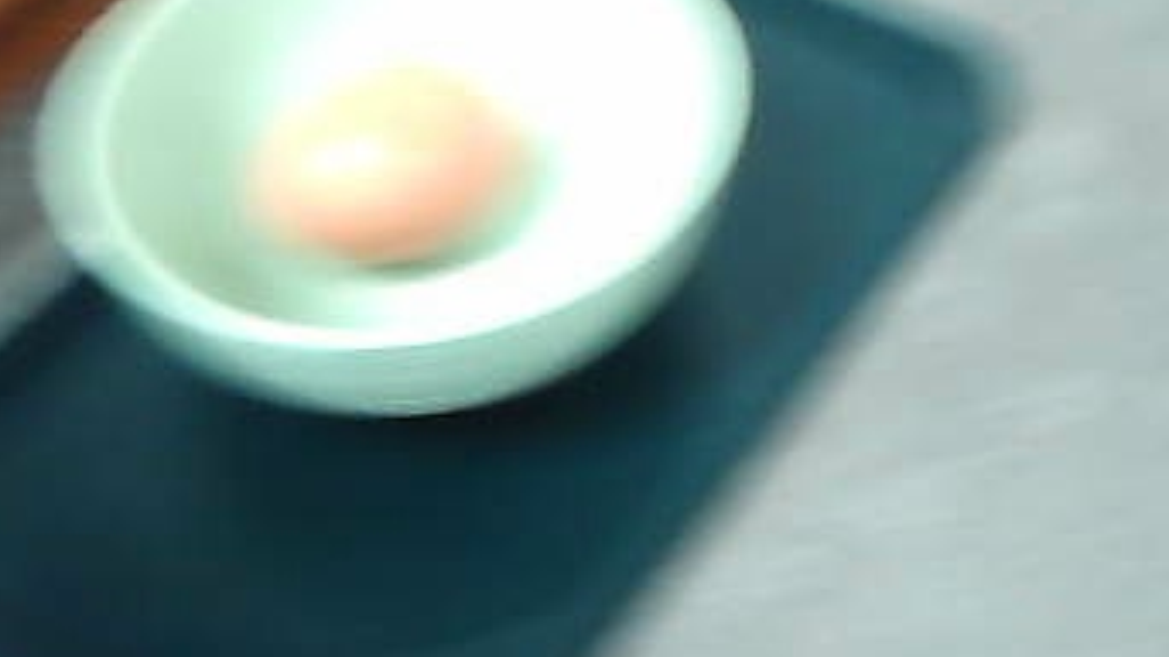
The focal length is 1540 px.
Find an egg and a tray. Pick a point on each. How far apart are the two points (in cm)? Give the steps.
Egg: at (381, 172), depth ≈ 34.0 cm
Tray: at (292, 617), depth ≈ 31.0 cm
Offset in the image plane ≈ 9.4 cm
Depth offset = 34.0 - 31.0 = 3.0 cm
Total distance = sqrt(offset in the image plane^2 + depth offset^2) = sqrt(9.4^2 + 3.0^2) = 9.9 cm
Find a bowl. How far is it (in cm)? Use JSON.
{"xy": [555, 8], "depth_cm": 35.9}
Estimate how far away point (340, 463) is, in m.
0.334
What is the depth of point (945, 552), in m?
0.322
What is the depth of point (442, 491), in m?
0.328
